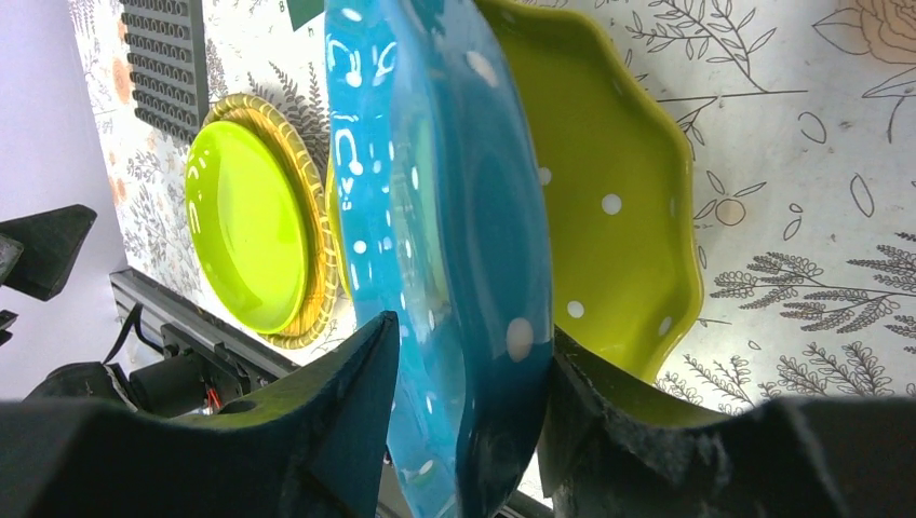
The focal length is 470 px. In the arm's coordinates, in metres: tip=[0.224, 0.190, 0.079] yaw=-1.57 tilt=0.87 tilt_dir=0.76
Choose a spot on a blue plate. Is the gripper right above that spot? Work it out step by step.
Blue plate: pixel (443, 216)
Where the gripper would land: (558, 273)
Error right in the picture ~ 0.024 m (as if seen from straight overhead; perspective puts the point's pixel left of the landing spot)
Error up in the picture ~ 0.042 m
Picture right, in the arm's axes = (cos(yaw), sin(yaw)) = (cos(-1.57), sin(-1.57)) = (0.001, -1.000)
Picture up, in the arm's axes = (-sin(yaw), cos(yaw)) = (1.000, 0.001)
Move = error right * picture right + error up * picture up = 0.024 * (0.001, -1.000) + 0.042 * (1.000, 0.001) = (0.042, -0.024) m
New position = tip + move = (0.224, 0.190) + (0.042, -0.024) = (0.266, 0.166) m
Length of the move = sqrt(0.042**2 + (-0.024)**2) = 0.048 m
Lined up (within 0.02 m)? 0.048 >= 0.02, so no
